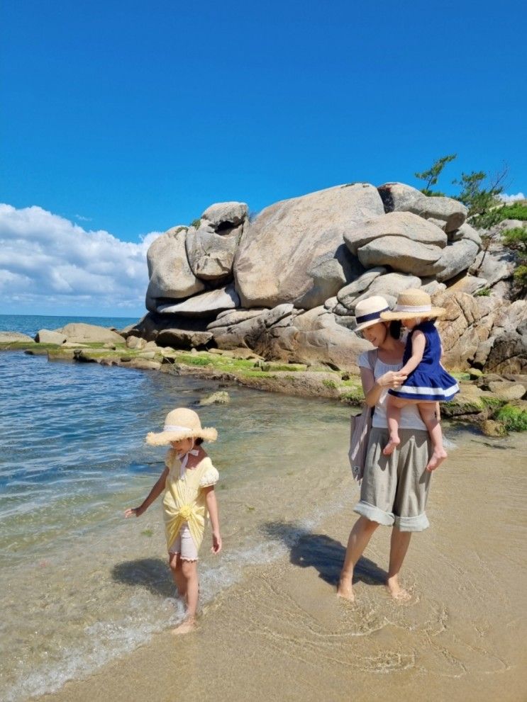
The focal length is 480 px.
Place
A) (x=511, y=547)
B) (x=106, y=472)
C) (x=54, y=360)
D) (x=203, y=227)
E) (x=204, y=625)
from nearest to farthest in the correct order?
(x=204, y=625)
(x=511, y=547)
(x=106, y=472)
(x=54, y=360)
(x=203, y=227)

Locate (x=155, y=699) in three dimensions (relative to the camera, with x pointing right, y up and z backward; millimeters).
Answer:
(-645, -2087, -2846)

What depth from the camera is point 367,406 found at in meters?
3.74

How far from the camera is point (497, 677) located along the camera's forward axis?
3014 mm

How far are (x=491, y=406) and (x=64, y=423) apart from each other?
10577 mm

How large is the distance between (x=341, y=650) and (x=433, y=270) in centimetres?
2213

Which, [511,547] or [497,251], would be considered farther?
[497,251]

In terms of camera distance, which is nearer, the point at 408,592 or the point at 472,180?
the point at 408,592

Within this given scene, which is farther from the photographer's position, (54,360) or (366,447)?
(54,360)

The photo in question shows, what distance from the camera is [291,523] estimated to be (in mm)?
5637

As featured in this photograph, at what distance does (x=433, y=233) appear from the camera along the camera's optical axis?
23531 mm

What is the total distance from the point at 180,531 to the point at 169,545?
6.7 inches

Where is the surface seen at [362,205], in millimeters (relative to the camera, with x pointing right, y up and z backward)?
(5536, 8204, -26719)

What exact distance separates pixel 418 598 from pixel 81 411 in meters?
10.6

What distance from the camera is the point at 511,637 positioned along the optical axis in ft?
11.3

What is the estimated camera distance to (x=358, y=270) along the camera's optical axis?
24.5 m

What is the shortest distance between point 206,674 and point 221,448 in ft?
20.6

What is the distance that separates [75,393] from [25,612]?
1242 cm

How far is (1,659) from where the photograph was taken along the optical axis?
128 inches

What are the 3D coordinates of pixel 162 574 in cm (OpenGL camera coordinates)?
(-93, -207, -441)

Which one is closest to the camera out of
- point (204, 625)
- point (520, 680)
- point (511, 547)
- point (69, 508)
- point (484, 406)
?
point (520, 680)

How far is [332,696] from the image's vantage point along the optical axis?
2.87 metres

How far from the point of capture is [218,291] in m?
30.3
